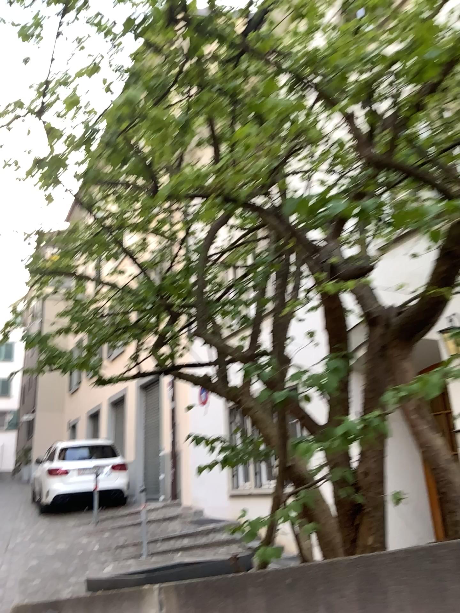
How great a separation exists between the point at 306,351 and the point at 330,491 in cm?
121

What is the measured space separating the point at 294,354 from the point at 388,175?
1.38 m

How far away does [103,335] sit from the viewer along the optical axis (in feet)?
8.27

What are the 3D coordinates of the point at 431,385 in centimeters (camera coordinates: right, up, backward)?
(40, -16, -102)

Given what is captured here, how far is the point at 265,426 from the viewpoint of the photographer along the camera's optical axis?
2268mm

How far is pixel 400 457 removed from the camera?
5.37 ft

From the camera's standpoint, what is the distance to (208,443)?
7.79 ft

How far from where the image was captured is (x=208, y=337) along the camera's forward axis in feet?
7.31

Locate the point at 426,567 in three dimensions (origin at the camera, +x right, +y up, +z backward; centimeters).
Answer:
(39, -53, -103)

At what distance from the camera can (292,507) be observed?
6.64ft

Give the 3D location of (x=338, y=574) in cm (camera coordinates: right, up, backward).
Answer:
(25, -63, -119)

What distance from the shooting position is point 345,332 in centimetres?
176

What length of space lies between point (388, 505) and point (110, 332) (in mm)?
1524

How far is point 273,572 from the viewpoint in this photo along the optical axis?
135cm

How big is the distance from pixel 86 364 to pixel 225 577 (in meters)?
1.48

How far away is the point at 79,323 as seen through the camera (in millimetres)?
2484
